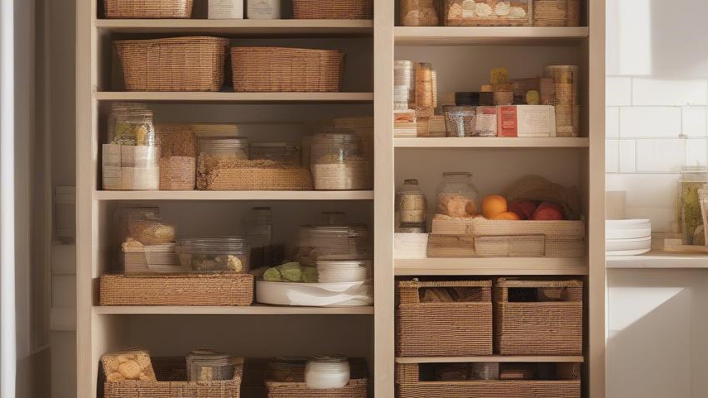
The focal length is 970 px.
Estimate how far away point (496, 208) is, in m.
2.95
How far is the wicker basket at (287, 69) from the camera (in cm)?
284.2
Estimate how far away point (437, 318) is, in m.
2.81
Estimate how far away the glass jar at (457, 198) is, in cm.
294.9
